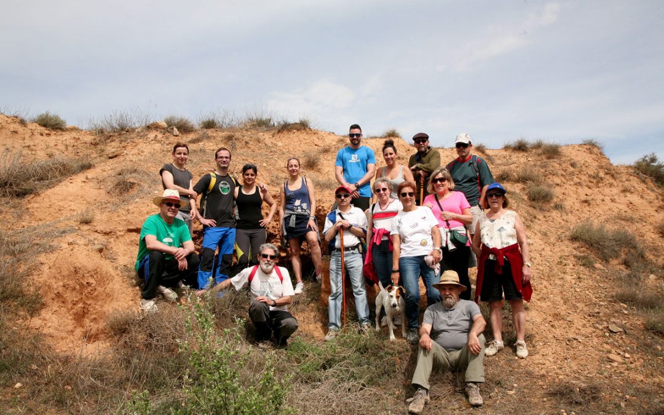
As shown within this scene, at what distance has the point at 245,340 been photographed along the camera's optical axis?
5477 millimetres

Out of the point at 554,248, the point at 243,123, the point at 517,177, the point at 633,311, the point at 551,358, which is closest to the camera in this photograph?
the point at 551,358

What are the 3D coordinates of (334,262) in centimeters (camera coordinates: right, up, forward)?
(4, -76, 600)

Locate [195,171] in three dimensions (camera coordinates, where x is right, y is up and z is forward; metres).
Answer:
(-2.88, 0.77, 9.16)

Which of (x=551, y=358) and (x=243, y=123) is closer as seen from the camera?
(x=551, y=358)

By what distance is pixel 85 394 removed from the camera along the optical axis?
14.5ft

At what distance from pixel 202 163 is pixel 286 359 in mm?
5921

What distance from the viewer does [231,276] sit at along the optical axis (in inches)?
270

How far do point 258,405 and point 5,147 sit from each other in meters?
10.2

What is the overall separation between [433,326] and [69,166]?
8.65m

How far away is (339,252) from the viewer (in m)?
6.00

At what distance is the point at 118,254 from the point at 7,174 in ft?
13.2

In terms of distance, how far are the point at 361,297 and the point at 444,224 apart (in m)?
1.48

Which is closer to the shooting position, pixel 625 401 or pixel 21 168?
pixel 625 401

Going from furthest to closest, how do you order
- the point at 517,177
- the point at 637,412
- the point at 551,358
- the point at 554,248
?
the point at 517,177 > the point at 554,248 > the point at 551,358 > the point at 637,412

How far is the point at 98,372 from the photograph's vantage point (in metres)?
4.59

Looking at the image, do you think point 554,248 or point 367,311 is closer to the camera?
point 367,311

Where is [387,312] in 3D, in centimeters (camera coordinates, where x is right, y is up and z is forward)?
(70, -133, 548)

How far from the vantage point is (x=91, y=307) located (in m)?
5.54

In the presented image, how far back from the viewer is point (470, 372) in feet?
15.1

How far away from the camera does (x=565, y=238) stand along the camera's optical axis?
29.2ft

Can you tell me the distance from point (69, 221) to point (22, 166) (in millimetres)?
3104

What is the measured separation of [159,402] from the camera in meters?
4.25
